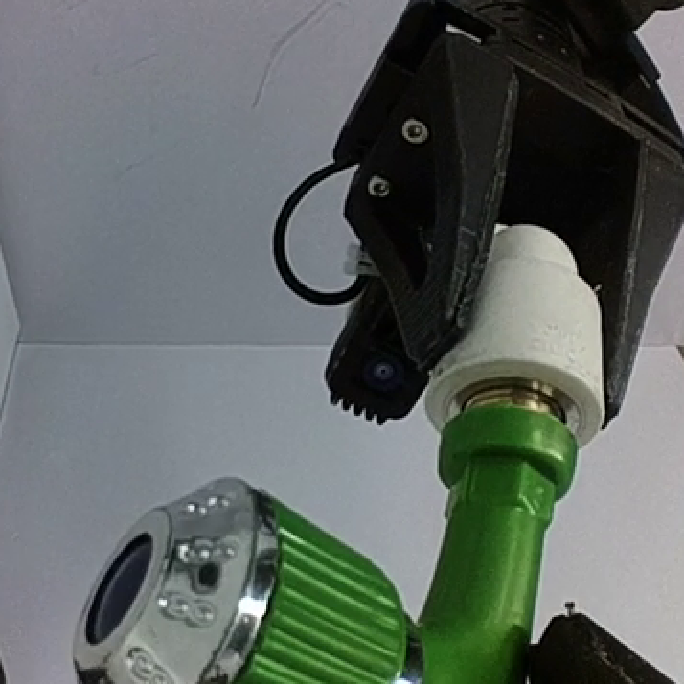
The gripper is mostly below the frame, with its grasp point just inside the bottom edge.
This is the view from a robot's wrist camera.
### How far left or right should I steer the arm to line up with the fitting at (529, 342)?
right: 1.9 inches

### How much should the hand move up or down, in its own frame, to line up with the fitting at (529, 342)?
up: 1.3 inches

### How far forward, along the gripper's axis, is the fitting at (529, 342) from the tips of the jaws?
approximately 1.7 inches

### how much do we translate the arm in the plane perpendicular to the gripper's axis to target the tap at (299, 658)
right: 0.1 inches and up: 1.0 inches

